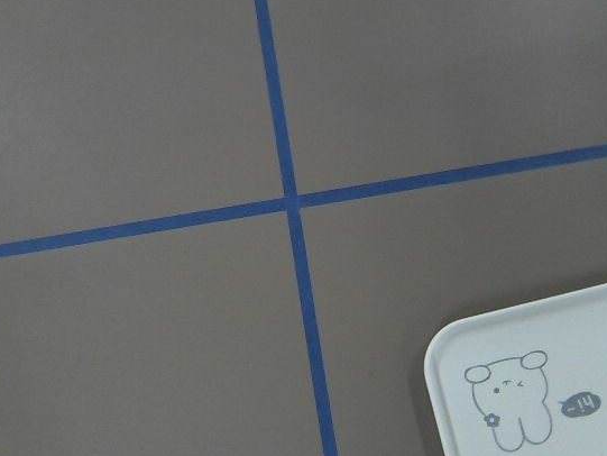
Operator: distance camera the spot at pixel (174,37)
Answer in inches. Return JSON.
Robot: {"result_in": 16.0}
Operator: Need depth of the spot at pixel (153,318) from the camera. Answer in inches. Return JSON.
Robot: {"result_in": 15.0}
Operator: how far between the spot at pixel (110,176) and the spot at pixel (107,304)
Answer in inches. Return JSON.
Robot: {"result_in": 3.8}
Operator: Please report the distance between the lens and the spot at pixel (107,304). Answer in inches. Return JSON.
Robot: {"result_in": 15.0}
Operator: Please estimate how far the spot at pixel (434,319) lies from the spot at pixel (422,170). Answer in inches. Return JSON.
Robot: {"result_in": 4.3}
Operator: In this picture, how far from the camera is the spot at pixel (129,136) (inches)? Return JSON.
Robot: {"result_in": 15.6}
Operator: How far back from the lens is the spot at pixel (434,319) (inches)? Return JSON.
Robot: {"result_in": 14.9}
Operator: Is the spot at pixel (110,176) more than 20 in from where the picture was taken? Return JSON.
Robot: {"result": false}
